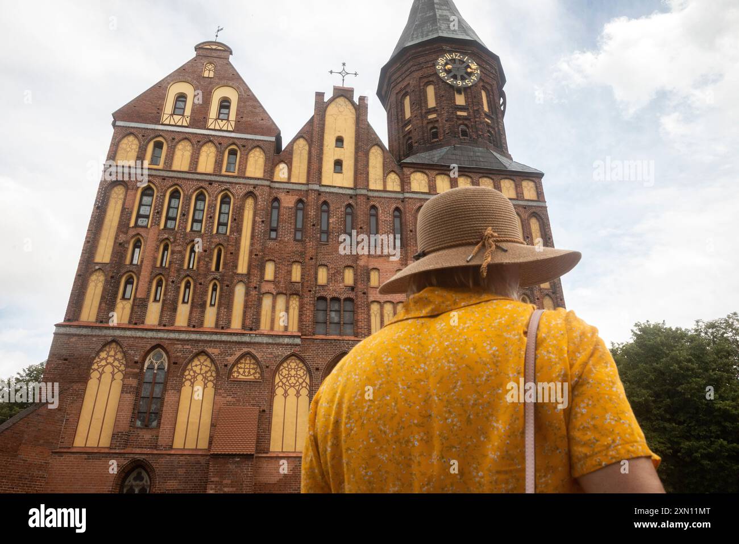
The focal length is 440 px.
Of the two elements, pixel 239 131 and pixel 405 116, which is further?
pixel 405 116

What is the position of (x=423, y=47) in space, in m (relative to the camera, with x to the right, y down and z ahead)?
(3.21, -13.26, 25.88)

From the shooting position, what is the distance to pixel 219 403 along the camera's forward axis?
14.0 m

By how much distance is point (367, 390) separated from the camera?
1.67 metres

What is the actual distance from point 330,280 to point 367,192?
4461mm

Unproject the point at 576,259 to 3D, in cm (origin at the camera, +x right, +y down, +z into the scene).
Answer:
(95, -6, 201)

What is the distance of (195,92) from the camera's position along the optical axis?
19250 millimetres

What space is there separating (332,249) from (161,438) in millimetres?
8757

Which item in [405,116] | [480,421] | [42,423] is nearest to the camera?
[480,421]

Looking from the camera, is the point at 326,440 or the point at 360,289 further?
the point at 360,289

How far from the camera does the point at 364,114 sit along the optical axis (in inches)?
800

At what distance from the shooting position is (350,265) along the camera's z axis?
17391 millimetres

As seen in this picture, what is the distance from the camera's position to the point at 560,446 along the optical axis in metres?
1.28

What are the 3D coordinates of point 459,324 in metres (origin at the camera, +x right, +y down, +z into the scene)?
(0.32, 0.19, 1.57)

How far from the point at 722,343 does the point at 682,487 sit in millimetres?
7237

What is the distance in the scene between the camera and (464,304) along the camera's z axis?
5.38 ft

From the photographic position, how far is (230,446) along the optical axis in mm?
13133

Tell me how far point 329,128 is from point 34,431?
1545 cm

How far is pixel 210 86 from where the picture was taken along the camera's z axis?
19.5m

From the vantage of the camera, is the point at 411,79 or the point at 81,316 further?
the point at 411,79

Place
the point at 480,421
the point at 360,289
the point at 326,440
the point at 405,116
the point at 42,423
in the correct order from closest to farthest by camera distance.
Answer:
1. the point at 480,421
2. the point at 326,440
3. the point at 42,423
4. the point at 360,289
5. the point at 405,116

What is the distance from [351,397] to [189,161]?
18.5 meters

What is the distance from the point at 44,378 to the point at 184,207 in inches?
289
